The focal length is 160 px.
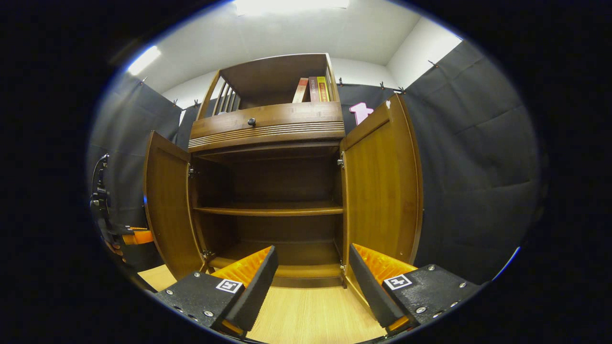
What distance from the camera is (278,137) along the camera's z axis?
445mm

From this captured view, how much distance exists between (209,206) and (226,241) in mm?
263

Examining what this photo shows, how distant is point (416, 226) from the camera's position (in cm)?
15.3

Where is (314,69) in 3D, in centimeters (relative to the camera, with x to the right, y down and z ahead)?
(3.9, -68.6, 68.0)

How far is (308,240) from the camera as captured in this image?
0.839 meters

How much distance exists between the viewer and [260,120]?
0.459 meters

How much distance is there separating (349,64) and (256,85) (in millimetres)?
1845

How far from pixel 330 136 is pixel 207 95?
622 mm

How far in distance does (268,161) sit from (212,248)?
1.997 ft

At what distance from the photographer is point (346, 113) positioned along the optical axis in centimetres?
105.0

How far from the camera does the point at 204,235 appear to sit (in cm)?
49.1

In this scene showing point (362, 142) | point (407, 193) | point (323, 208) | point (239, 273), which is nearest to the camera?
point (239, 273)

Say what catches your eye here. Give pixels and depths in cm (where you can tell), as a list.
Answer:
- bare inner shelves (272, 209)
- brown shoe cabinet (268, 124): 45.5 cm

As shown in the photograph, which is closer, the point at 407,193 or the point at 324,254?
the point at 407,193

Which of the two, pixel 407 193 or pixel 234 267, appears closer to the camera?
pixel 234 267

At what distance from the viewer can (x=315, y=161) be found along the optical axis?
2.773ft

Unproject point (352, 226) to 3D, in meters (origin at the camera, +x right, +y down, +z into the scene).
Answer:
(0.128, 0.166, 0.402)

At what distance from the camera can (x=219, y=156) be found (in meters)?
0.529
